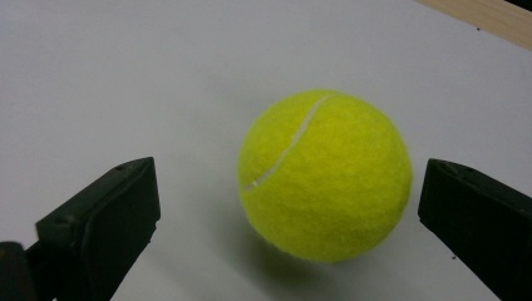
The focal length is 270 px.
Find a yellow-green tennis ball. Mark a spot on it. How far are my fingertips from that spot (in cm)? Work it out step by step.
Where the fingertips would meet: pixel (287, 166), depth ≈ 11.2 cm
Yellow-green tennis ball: pixel (325, 172), depth ≈ 8.3 cm
Forward = object depth − fingertip depth = 8.3 − 11.2 = -2.9 cm
Right of the fingertips ≈ 0.9 cm
Down from the fingertips ≈ 0.0 cm
Distance = √(forward² + right² + down²) = √((-2.9)² + 0.9² + 0.0²) = 3.0 cm
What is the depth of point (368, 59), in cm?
18.6
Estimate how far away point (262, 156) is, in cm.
9.0
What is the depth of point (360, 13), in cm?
20.6
